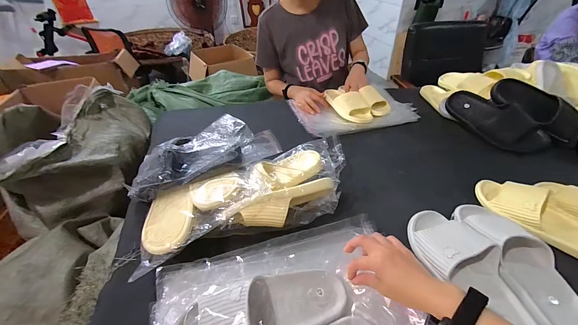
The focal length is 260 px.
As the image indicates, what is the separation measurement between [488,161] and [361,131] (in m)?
0.355

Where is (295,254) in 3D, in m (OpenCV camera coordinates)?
(0.011, 0.163, 0.461)

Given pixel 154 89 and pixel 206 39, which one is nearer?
pixel 154 89

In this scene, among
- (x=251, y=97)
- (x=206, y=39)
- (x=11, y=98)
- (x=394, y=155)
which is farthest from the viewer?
(x=206, y=39)

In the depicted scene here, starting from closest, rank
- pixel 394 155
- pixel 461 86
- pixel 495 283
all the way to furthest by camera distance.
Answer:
pixel 495 283
pixel 394 155
pixel 461 86

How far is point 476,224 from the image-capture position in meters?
0.525

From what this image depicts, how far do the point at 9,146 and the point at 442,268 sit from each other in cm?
125.0

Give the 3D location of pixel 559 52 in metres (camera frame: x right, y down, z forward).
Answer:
(1.447, -0.589, 1.397)

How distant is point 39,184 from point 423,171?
1.066 meters

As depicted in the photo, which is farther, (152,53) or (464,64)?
(152,53)

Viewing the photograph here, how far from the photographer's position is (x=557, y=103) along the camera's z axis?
2.420 ft

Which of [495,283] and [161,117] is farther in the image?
[161,117]

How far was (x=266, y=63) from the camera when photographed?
1.145 metres

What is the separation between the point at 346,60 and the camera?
1.174 metres

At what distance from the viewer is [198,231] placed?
45.4 centimetres

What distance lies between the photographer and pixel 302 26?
1.037 metres

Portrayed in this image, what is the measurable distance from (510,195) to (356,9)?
860 millimetres

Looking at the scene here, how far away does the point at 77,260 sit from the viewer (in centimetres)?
71.3

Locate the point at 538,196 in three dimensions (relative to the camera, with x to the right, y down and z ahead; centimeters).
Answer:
(53.3, 7.4, 55.8)

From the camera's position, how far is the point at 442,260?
460 millimetres

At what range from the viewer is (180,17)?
2.086m

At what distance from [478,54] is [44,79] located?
2.702 meters

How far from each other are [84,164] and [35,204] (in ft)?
0.534
